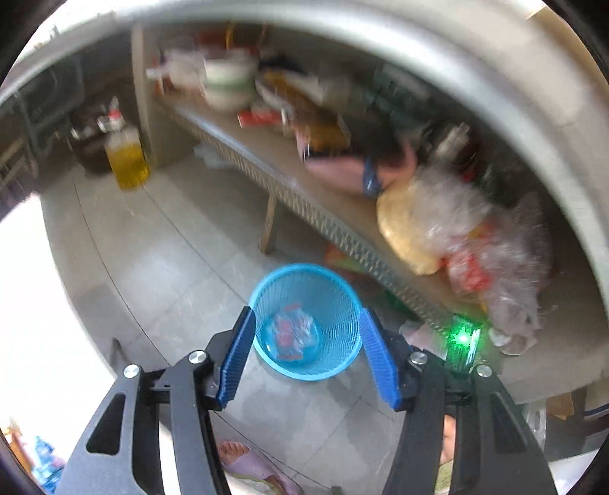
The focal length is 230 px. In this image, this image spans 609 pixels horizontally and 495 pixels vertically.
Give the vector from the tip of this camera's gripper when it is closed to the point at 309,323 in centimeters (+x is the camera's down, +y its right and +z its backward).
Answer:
(15.2, 1.3, -50.2)

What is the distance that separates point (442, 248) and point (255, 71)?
0.591 m

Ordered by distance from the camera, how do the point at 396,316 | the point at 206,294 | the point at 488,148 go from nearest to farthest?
the point at 488,148, the point at 206,294, the point at 396,316

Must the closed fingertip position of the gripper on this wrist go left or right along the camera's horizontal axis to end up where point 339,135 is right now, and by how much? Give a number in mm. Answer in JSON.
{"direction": "right", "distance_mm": 58}

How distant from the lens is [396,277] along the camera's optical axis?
1.286 ft

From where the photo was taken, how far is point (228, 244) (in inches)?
28.90

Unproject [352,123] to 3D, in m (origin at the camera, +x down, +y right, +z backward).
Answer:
(-0.243, 0.086, -0.374)

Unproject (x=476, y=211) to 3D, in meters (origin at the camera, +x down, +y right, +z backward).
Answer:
(-0.077, 0.292, -0.315)

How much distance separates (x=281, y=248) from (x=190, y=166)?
0.560 metres

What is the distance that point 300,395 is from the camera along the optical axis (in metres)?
0.555

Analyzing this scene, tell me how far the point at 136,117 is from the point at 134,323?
75.5 cm

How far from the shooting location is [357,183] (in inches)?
15.89

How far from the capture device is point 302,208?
0.441 m

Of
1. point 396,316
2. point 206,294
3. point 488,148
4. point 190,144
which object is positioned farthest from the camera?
point 190,144

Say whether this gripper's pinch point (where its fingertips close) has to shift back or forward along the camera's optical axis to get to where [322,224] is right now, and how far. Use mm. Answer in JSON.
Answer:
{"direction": "forward", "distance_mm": 300}

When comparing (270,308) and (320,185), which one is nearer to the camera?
(320,185)

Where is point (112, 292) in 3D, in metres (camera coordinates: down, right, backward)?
(0.113, -0.608, -0.545)

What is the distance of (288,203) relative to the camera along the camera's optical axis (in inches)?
18.01

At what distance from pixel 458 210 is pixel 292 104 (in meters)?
0.352

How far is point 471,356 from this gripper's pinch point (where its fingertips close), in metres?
0.204

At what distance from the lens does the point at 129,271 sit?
1.959 ft

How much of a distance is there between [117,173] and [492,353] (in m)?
1.299

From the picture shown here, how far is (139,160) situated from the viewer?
69.4 cm

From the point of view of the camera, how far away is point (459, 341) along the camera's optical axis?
20.6cm

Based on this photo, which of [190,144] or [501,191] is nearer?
[501,191]

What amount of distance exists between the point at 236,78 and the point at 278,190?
331 millimetres
